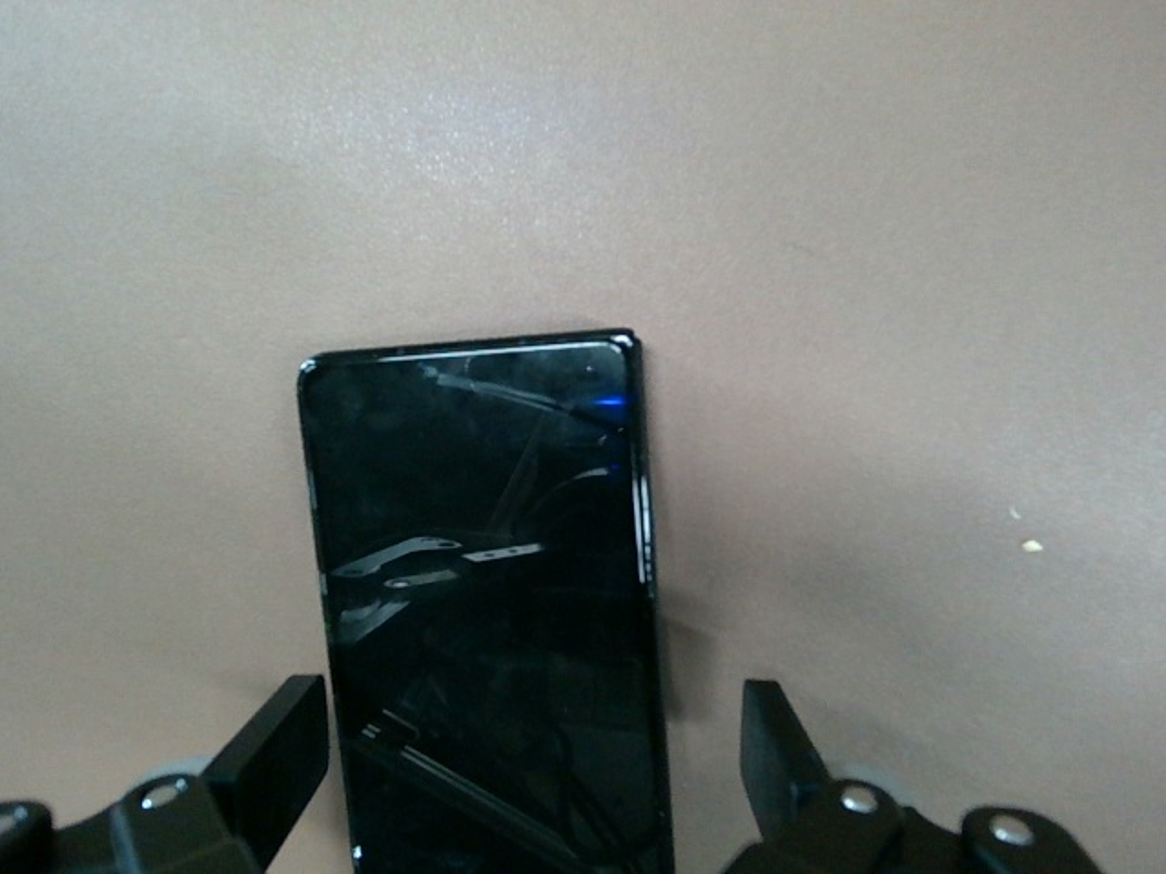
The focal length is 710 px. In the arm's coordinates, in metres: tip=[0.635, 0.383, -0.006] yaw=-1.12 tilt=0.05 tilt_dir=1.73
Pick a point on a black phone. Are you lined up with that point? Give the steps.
Black phone: at (480, 468)
Spot straight below the gripper: (540, 696)
Offset right in the picture ≈ -0.011 m
Offset up in the picture ≈ 0.055 m
Picture right, in the arm's axes = (cos(yaw), sin(yaw)) = (cos(-1.12), sin(-1.12)) = (0.436, -0.900)
Picture up, in the arm's axes = (-sin(yaw), cos(yaw)) = (0.900, 0.436)
Move = offset right · picture right + offset up · picture up = -0.011 · (0.436, -0.900) + 0.055 · (0.900, 0.436) = (0.045, 0.034) m
Target = tip + move = (0.635, 0.383) + (0.045, 0.034) = (0.680, 0.417) m
Distance to move = √(0.045² + 0.034²) = 0.056 m
Lined up (within 0.02 m)? 0.056 ≥ 0.02, so no
